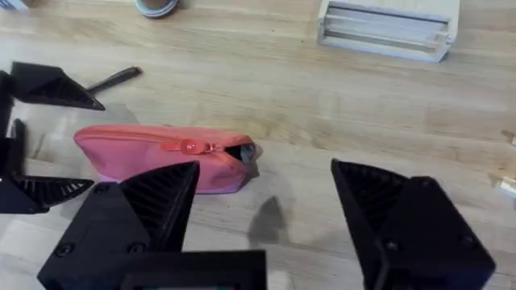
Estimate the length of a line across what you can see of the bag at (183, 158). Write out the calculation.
Physical span ≈ 22.6 cm
Edges: (78, 145), (253, 167)
Span in pixels = sqrt((253 - 78)^2 + (167 - 145)^2) = 176 px
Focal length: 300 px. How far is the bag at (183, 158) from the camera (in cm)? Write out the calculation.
Distance from the camera = focal length * physical span / span in pixels = 300 * 22.6 / 176 = 38.5 cm
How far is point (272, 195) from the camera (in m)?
0.403
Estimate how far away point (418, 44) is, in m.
0.436
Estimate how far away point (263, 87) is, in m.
0.459
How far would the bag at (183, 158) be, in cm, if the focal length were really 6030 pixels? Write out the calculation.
Distance from the camera = focal length * physical span / span in pixels = 6030 * 22.6 / 176 = 774.3 cm
